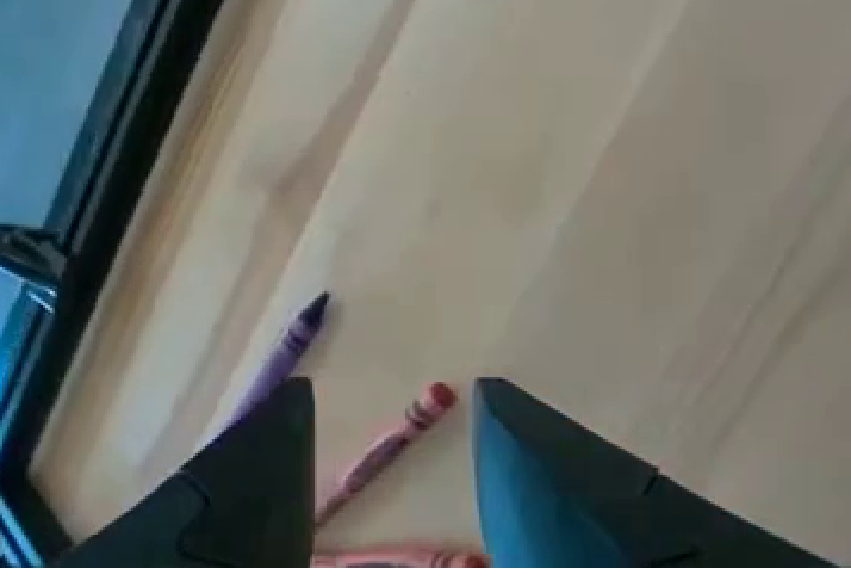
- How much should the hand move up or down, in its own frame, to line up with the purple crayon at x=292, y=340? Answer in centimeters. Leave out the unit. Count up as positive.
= -6.1
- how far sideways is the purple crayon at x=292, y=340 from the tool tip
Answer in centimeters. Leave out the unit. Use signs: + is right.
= -2.5
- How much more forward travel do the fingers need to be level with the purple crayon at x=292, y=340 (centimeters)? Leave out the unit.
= 16.4
